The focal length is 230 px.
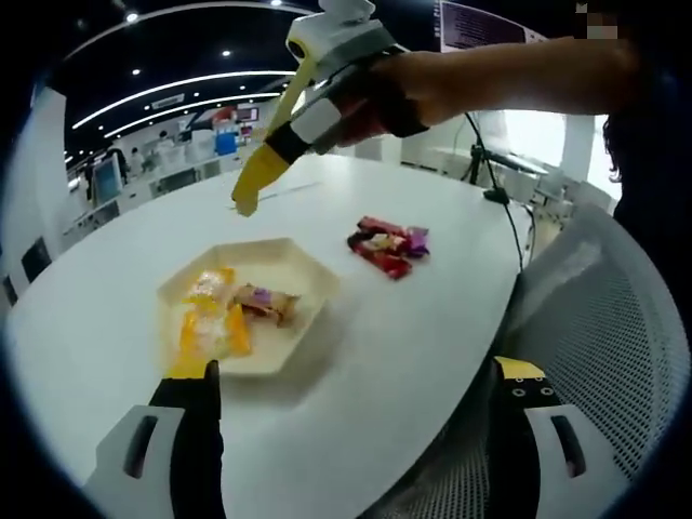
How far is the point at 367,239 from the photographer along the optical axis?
0.345m

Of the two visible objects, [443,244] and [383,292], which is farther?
[443,244]

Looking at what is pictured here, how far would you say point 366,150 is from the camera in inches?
147.86

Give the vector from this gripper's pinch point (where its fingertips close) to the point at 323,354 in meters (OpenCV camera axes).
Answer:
(-0.024, 0.030, 0.067)

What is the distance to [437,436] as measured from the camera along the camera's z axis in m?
0.125

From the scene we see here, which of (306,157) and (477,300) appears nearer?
(477,300)

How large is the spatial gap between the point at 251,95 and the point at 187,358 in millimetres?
7111

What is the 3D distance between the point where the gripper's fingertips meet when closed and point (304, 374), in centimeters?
7.5

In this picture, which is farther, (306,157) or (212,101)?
(212,101)

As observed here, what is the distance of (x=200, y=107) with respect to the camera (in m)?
4.075

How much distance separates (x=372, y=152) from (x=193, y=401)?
4.363 metres

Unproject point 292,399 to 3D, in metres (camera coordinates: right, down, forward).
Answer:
(-0.048, 0.106, 0.152)

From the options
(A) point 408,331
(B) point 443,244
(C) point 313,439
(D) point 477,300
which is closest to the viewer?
(C) point 313,439

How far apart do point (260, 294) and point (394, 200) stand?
0.420 metres

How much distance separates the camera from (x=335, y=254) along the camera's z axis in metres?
0.328

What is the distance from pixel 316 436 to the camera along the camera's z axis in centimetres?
12.8

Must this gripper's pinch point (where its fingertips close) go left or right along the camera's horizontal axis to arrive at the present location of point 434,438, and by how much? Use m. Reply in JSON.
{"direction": "right", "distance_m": 0.061}

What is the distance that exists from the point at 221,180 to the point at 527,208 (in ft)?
3.874

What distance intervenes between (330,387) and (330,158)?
45.14 inches

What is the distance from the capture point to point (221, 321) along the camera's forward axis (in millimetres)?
185

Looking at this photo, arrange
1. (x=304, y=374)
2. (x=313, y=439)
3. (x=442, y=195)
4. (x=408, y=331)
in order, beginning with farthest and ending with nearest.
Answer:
(x=442, y=195), (x=408, y=331), (x=304, y=374), (x=313, y=439)

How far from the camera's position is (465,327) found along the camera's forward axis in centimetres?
21.5

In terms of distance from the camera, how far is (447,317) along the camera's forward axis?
0.228 metres

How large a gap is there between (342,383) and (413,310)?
11.1cm

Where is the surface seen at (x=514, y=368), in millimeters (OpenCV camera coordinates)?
(79, 51, 83)

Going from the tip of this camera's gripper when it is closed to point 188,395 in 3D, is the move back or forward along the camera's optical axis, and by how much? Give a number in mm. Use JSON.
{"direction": "back", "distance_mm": 61}

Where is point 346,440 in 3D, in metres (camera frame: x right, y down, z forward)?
(-0.005, 0.125, 0.126)
